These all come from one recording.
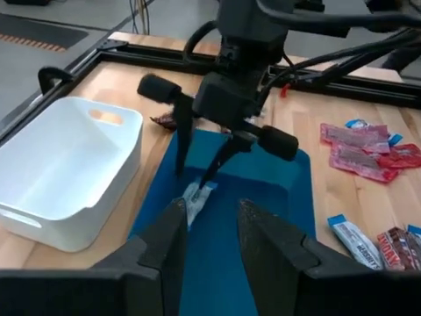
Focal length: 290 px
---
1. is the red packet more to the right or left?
right
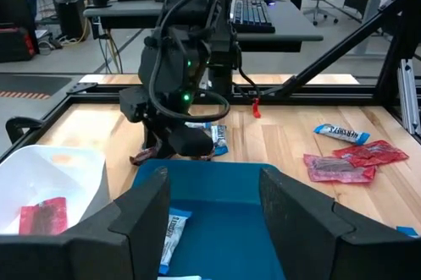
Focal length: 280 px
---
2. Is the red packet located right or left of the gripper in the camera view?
left
